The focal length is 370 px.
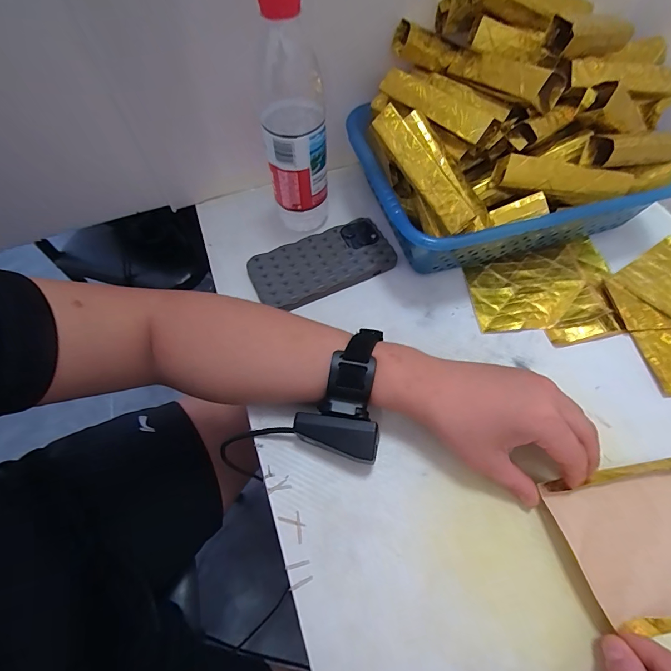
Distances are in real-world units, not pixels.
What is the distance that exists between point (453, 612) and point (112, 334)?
33.2 cm

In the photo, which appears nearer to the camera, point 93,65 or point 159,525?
point 93,65

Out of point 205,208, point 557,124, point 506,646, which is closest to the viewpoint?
point 506,646

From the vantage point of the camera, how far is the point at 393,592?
0.899 ft

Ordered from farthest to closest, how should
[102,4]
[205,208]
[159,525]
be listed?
[159,525], [205,208], [102,4]

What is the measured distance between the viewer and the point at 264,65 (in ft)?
1.035

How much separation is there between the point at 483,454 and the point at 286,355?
170mm

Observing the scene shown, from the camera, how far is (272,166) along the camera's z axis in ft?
1.231

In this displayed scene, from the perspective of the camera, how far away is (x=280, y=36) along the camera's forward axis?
29.4 cm

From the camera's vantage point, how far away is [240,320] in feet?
1.023

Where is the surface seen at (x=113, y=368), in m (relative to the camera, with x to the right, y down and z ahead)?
(-0.177, 0.026, 0.292)

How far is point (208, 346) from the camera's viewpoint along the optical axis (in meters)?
0.302

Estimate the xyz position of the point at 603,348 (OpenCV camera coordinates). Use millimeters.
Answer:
(272, 13, 372)

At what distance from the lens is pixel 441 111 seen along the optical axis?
359 millimetres

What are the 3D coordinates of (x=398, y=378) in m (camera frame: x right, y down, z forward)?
(0.050, 0.034, 0.289)

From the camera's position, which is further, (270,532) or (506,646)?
(270,532)

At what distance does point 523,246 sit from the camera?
1.338 feet

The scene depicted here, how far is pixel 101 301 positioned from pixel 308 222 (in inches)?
9.68

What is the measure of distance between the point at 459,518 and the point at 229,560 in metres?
0.838

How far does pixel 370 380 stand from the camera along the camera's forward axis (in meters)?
0.293

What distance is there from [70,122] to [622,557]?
22.98 inches

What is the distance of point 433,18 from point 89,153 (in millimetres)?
386

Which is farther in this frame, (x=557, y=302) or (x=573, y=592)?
(x=557, y=302)
